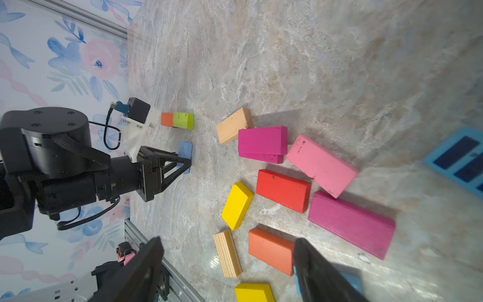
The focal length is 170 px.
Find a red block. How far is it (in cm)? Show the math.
Pixel: (285, 190)
Edges: (257, 182), (308, 199)
Span in pixels = sqrt((308 - 257)**2 + (199 - 182)**2) = 54 px
Physical span ~ 6.2 cm
Depth = focal length * physical span / span in pixels = 170 * 6.2 / 54 = 19.5 cm
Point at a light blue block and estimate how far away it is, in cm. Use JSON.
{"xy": [185, 149], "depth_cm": 35.0}
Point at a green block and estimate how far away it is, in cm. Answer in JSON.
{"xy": [183, 120], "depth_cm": 34.2}
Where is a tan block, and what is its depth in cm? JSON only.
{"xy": [239, 121], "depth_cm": 24.0}
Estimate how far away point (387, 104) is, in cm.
14.3
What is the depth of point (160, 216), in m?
0.464
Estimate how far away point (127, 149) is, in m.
0.274
